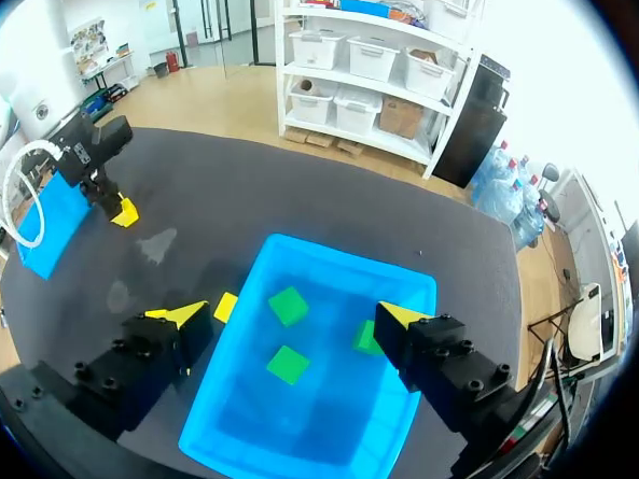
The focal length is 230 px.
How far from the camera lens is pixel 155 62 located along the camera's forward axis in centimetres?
241.4

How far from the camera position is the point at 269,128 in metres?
1.605

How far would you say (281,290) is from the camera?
248mm

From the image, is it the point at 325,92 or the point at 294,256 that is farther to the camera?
the point at 325,92

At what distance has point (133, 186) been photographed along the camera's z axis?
31.8 centimetres

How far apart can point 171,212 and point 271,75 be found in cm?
281.3

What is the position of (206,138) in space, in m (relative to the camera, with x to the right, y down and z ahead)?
(-0.233, -0.209, 0.397)

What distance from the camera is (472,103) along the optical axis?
923 millimetres

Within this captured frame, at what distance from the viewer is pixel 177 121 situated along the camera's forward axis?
5.437 feet

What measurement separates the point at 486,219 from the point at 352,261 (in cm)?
32.2

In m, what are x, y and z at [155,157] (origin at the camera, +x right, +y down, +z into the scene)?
(-0.339, -0.168, 0.362)

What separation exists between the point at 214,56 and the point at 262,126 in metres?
2.424

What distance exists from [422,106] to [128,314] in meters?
1.609

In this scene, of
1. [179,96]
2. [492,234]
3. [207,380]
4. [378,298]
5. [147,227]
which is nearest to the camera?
[207,380]

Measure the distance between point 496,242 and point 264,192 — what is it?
1.340ft

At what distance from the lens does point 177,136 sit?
40.3 cm

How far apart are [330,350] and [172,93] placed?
3299 mm

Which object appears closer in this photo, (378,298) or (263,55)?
(378,298)

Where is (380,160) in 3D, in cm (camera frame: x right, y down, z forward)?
(42.8, -53.3, 146.1)

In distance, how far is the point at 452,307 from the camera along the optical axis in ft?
0.844

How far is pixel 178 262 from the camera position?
0.850 ft

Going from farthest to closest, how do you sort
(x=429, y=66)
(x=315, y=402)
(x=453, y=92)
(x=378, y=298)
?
(x=453, y=92) → (x=429, y=66) → (x=378, y=298) → (x=315, y=402)

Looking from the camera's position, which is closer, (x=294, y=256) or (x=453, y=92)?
(x=294, y=256)
